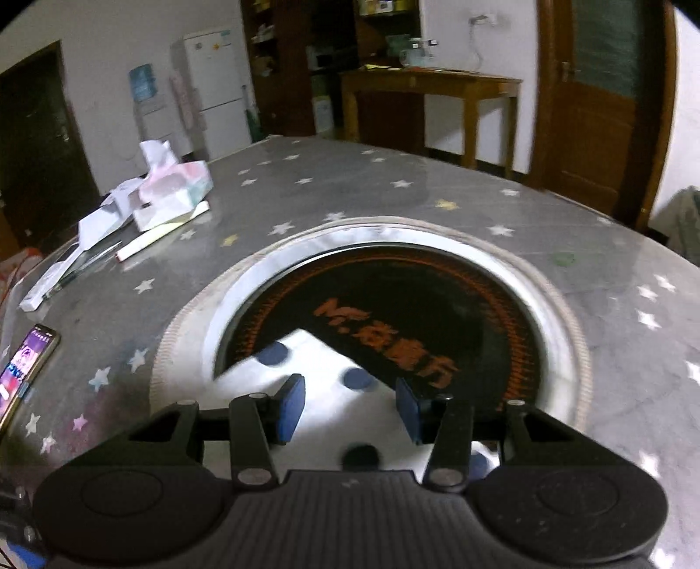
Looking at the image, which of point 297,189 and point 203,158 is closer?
point 297,189

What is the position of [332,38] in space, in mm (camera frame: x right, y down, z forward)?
(-196, -2895, 2665)

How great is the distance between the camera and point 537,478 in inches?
1.97

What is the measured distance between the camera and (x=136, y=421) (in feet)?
0.581

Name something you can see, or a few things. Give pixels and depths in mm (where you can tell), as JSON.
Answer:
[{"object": "tissue pack", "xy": [175, 187], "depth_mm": 347}, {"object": "garment", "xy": [315, 363], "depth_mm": 164}, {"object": "phone", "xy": [26, 368]}, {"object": "cooktop", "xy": [438, 297], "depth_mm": 250}]

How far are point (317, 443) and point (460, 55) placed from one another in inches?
94.38

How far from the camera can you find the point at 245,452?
62 mm

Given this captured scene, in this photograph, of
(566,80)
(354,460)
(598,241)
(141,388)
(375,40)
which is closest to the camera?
(354,460)

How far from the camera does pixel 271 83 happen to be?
3037 millimetres

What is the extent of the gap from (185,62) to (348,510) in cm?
357.3

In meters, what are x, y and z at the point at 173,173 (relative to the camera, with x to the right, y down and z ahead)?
(-0.222, -0.164, 0.342)

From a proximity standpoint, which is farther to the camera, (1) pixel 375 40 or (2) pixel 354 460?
(1) pixel 375 40

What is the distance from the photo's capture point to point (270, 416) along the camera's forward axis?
0.093m

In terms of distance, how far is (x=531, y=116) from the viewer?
1.561m

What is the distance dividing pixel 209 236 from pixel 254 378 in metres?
0.259

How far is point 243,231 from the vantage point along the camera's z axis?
0.351m

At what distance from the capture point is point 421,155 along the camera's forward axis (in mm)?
2333

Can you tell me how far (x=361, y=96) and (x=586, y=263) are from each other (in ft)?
9.040
